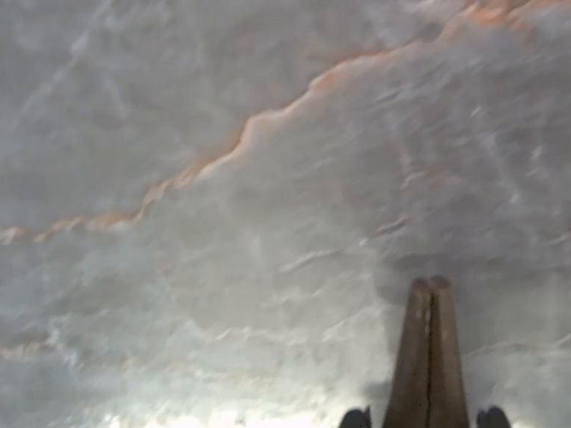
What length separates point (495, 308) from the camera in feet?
0.362

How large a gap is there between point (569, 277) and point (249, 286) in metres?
0.074

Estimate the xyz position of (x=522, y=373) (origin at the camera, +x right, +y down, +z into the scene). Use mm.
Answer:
(57, 36, 113)

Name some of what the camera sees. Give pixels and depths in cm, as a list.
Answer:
- held pliers [426,367]: 8.8 cm

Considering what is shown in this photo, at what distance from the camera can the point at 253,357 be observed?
129 millimetres

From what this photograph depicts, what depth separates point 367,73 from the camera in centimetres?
10.2

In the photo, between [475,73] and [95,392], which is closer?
[475,73]

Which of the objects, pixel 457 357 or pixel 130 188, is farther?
pixel 130 188

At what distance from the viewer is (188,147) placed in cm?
11.7

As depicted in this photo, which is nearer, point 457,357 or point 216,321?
point 457,357

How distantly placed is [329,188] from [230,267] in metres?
0.029

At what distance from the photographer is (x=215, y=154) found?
0.116 meters

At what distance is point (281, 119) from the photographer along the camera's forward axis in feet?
0.361

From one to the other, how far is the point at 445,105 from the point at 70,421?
11.7cm

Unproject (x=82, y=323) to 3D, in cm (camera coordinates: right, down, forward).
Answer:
(-4.5, 2.3, 13.7)

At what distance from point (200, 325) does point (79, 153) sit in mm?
45

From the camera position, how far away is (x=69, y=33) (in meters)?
0.116

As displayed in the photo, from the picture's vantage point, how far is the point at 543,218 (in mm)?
101
